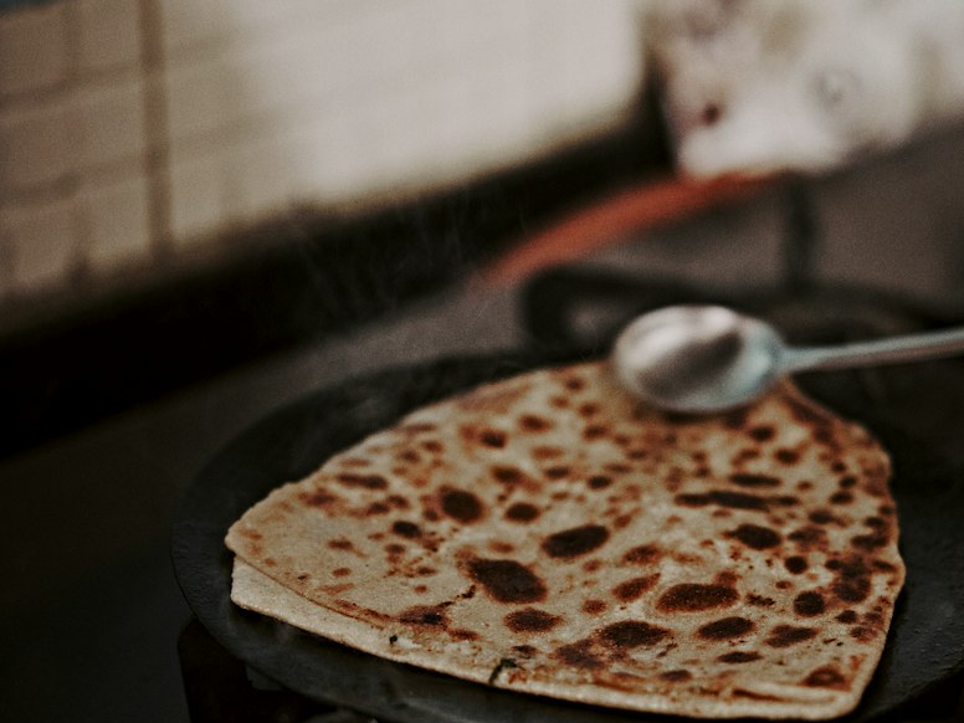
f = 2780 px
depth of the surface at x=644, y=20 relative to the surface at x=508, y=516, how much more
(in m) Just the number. 0.465
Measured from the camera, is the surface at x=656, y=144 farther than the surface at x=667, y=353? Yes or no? yes
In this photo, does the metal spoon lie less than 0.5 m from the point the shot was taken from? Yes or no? no
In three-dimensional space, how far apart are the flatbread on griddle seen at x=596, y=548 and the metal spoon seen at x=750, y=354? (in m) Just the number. 0.125
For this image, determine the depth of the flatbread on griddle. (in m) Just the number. 0.876
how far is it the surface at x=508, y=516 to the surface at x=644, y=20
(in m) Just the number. 0.522
